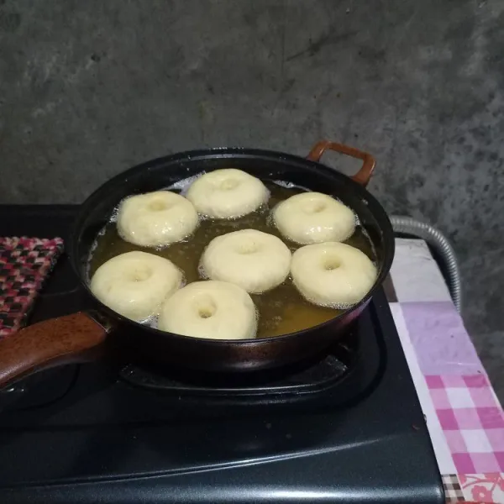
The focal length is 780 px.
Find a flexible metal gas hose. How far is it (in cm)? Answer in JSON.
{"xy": [438, 248], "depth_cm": 94.8}
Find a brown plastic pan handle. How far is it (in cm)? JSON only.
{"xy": [348, 151], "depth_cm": 76.9}
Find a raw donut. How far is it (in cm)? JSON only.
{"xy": [210, 312], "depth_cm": 65.3}
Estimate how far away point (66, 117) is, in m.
0.882
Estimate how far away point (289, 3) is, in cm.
80.4
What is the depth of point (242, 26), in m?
0.821
